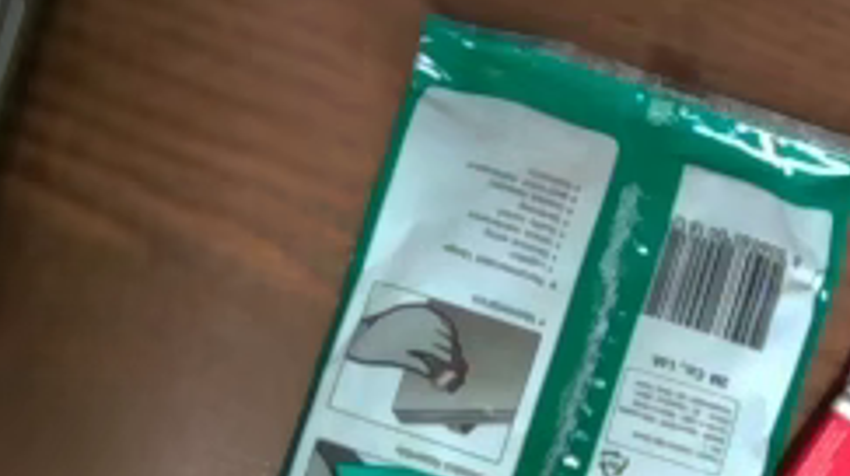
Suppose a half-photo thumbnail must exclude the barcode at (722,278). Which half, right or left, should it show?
Left
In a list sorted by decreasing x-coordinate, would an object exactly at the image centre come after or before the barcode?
After
